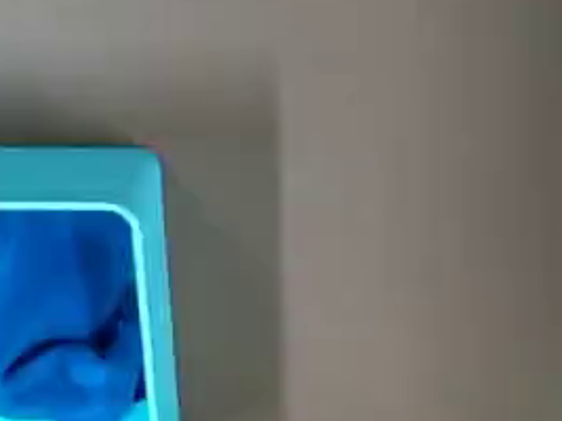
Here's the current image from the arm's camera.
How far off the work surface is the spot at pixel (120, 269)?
2.6 cm
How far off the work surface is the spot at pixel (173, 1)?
0.0 cm
